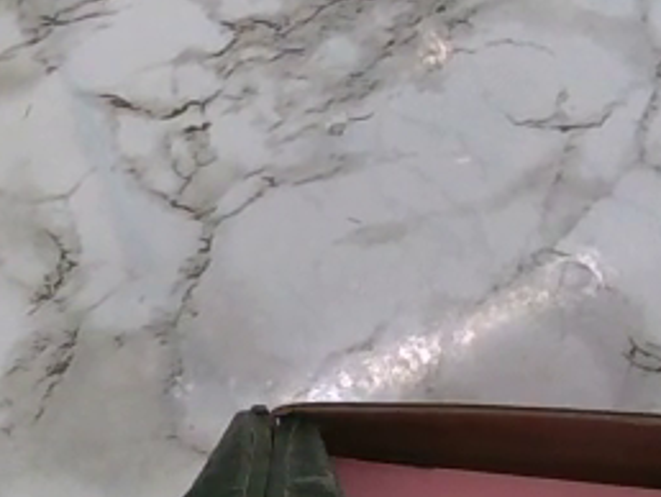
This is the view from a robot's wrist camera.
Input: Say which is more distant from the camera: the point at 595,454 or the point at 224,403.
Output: point at 224,403
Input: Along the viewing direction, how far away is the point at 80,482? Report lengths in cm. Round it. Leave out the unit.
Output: 23
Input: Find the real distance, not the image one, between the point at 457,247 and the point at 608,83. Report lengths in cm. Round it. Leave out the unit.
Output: 7
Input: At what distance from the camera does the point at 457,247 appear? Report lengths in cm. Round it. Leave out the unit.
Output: 26
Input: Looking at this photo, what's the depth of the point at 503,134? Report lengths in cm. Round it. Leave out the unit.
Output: 28
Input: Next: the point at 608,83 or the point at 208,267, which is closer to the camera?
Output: point at 208,267
